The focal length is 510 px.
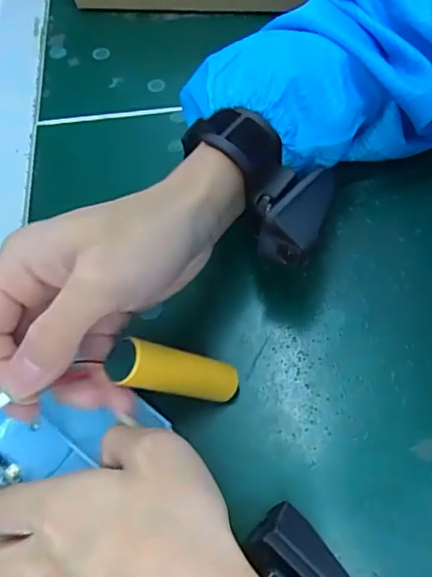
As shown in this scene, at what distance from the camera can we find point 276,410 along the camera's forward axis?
0.294m

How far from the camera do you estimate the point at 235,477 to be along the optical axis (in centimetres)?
28.2

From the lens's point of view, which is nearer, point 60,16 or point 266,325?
point 266,325

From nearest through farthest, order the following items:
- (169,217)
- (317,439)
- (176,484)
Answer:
(176,484), (169,217), (317,439)

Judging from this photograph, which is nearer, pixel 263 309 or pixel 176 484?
pixel 176 484

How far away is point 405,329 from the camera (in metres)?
0.301

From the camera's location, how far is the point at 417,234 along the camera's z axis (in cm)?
32.6

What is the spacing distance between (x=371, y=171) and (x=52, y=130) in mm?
241

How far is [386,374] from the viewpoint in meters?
0.291

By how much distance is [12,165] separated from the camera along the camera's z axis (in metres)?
0.391

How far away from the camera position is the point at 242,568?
0.193m

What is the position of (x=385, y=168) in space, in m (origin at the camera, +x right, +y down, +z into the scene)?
(0.123, -0.086, 0.345)

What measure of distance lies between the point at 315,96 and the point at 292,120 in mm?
20

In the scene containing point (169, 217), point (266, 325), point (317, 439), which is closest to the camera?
point (169, 217)

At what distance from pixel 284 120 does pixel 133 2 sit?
0.260m

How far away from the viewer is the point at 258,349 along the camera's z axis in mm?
309

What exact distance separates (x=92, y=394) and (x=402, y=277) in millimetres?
195

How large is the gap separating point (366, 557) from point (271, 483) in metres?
0.061

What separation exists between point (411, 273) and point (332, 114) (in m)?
0.113

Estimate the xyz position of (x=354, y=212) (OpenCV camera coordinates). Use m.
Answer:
(0.098, -0.053, 0.340)

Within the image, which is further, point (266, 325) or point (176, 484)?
point (266, 325)

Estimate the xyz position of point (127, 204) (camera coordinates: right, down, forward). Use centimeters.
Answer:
(-3.7, -4.0, 24.5)

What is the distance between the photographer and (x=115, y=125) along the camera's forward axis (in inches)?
15.84
